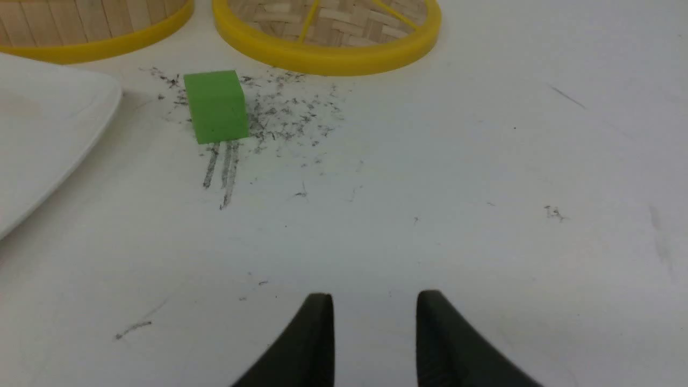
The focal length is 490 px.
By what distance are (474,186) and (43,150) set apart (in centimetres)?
27.6

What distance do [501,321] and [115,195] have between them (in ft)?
0.756

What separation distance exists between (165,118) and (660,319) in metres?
0.334

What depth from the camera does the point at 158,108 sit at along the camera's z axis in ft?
1.175

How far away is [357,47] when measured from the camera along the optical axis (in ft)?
1.359

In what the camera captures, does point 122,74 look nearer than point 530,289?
No

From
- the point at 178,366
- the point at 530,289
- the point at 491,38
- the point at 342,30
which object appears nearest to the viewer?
the point at 178,366

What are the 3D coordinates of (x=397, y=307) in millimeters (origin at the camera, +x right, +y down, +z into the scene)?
(22, 54, 252)

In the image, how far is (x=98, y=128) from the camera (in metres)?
0.306

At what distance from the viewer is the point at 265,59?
41.5 centimetres

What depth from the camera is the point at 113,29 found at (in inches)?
15.47

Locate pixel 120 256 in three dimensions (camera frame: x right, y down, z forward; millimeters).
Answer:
(-124, 28, 260)

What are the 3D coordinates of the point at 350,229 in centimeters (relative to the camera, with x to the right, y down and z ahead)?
(-0.2, 1.6, 28.8)

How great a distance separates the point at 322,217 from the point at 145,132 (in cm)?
14.4

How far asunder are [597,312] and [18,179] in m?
0.335

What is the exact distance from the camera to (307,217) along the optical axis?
0.292m

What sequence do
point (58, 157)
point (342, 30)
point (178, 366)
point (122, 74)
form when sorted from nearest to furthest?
point (178, 366) < point (58, 157) < point (122, 74) < point (342, 30)

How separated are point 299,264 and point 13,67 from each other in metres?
0.265

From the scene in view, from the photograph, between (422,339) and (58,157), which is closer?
(422,339)

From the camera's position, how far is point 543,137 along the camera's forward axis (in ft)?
1.225

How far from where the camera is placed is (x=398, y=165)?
0.335 metres

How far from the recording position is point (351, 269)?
0.267 m

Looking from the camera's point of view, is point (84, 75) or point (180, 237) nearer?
point (180, 237)
